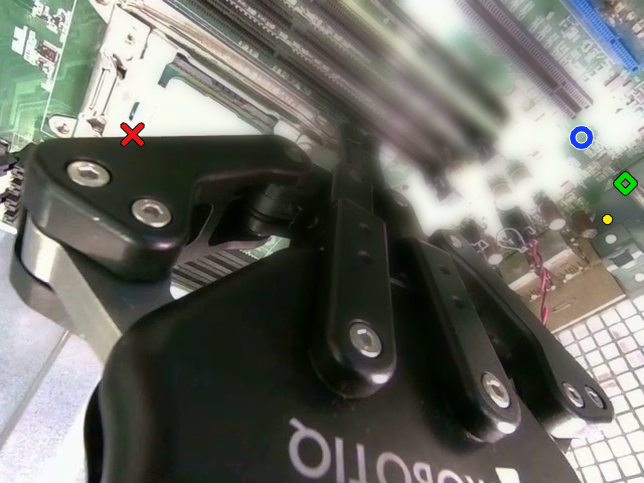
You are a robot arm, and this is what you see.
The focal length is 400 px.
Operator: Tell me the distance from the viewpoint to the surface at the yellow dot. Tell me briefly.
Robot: Roughly 16.6 cm.
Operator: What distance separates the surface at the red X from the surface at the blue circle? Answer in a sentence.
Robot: I get 16.9 cm.
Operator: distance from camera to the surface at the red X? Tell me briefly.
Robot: Roughly 14.9 cm from the viewpoint.
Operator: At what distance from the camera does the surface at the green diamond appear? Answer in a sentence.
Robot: I'd say 15.7 cm.
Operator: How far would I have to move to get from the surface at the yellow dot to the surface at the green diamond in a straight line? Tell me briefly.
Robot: Somewhere around 1.7 cm.
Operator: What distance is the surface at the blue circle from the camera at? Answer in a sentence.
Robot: I'd estimate 15.0 cm.
